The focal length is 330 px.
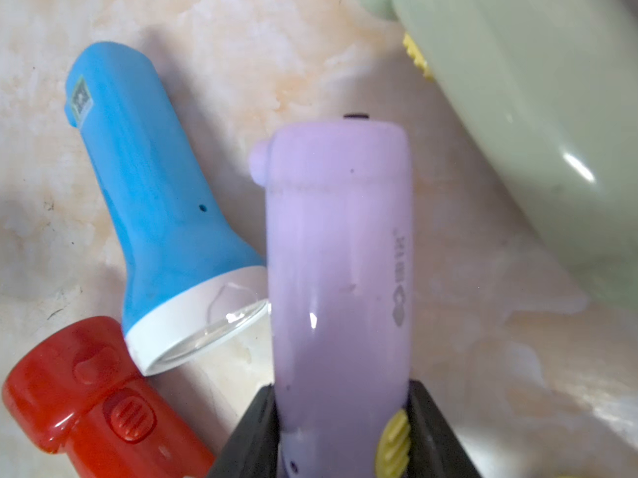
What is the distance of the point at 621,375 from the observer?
0.087 m

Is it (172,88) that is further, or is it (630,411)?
(172,88)

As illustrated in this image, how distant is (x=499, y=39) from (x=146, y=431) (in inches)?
6.66

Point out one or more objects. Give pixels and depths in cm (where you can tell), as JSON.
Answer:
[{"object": "lilac flashlight", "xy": [338, 264]}, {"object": "blue flashlight", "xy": [159, 198], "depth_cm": 11.6}]

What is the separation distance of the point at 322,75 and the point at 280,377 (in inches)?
3.68

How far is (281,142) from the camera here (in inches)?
2.91

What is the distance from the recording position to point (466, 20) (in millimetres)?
66

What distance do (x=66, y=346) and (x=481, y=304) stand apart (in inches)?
6.33

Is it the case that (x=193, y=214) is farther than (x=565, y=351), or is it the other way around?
(x=193, y=214)

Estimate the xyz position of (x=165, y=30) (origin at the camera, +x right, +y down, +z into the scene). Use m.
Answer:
(-0.068, -0.088, 0.148)

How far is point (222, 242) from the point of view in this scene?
0.110m

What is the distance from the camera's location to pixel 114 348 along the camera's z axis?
0.502ft

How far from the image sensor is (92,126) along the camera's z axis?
127 mm

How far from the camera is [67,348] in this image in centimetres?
14.5

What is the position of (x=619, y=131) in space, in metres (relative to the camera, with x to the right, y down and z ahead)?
(0.056, -0.019, 0.057)

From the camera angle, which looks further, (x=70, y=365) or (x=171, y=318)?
(x=70, y=365)

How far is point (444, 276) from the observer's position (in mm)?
105

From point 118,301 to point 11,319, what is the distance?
106mm
